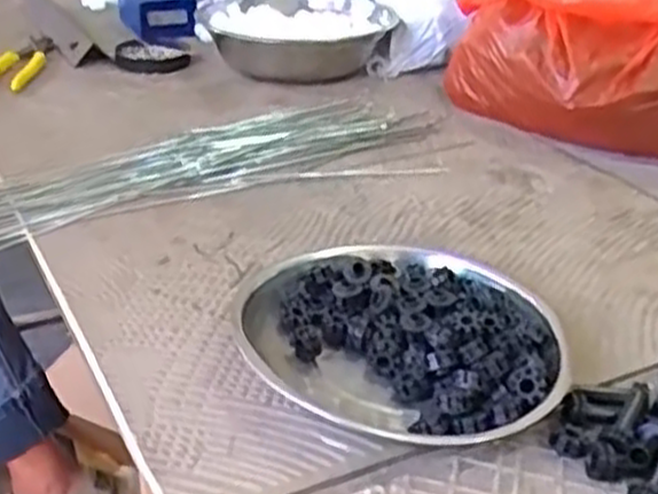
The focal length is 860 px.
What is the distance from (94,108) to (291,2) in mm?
296

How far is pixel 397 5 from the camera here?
112.6cm

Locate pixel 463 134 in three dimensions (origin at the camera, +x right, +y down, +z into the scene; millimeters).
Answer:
(127, -106, 822)

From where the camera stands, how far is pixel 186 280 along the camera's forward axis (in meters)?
0.577

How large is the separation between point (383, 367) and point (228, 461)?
10.7 centimetres

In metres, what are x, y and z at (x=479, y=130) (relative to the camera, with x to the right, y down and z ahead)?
(0.144, -0.112, 0.837)

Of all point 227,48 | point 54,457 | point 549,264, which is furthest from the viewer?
point 54,457

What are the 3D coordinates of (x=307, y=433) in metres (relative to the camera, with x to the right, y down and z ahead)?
(-0.011, 0.098, 0.449)

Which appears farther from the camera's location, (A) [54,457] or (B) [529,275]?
(A) [54,457]

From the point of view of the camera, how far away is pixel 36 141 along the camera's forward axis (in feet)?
3.104

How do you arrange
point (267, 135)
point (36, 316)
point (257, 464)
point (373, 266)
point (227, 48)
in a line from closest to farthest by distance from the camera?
point (257, 464) < point (373, 266) < point (267, 135) < point (227, 48) < point (36, 316)

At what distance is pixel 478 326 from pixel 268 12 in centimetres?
65.0

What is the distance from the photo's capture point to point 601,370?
1.693 feet

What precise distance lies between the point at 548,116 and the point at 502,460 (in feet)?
1.402

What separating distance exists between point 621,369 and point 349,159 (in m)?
0.330

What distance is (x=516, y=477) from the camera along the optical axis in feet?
1.428

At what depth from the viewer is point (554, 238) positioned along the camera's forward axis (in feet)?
2.161

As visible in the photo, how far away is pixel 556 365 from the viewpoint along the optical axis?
486mm

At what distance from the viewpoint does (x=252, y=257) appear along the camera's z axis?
2.003ft

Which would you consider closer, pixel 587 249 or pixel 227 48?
pixel 587 249

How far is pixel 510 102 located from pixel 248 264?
1.143ft

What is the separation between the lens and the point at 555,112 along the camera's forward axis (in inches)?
30.64
